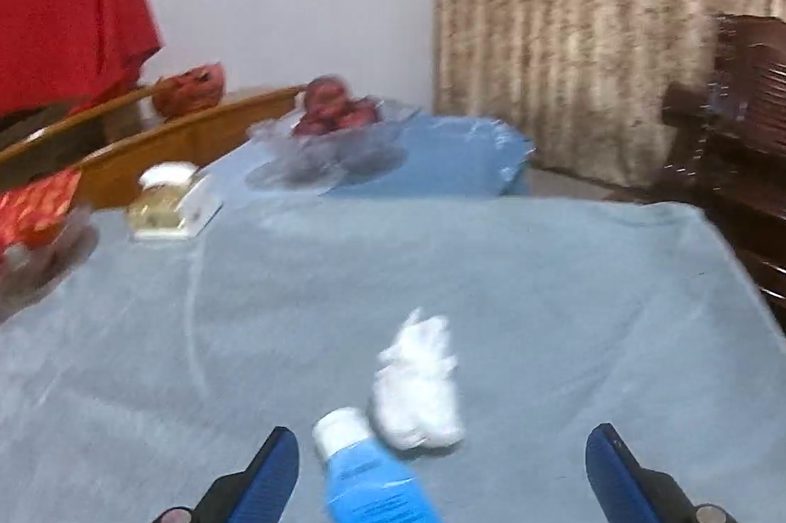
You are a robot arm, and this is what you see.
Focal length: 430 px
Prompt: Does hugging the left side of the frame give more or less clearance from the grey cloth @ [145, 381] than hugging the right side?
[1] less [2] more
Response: 1

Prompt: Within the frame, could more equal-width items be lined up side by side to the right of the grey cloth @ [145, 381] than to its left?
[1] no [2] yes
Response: 2

